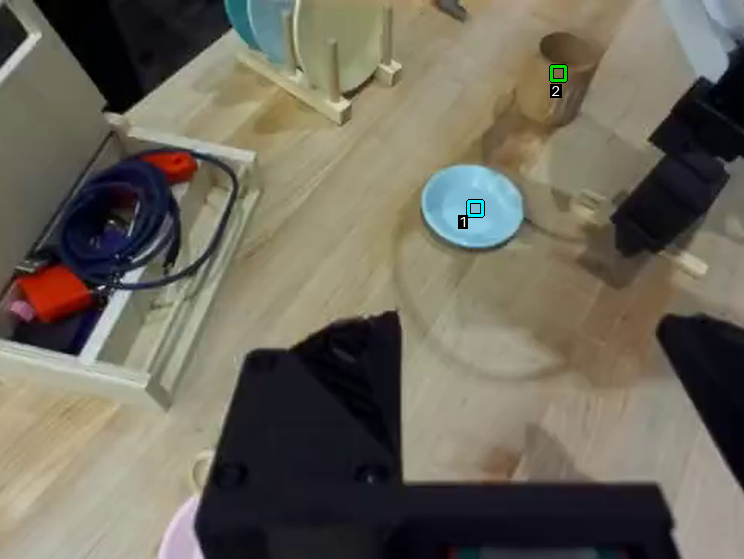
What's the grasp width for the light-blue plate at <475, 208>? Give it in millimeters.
80 mm
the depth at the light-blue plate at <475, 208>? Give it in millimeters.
441 mm
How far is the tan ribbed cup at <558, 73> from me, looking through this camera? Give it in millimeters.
453 mm
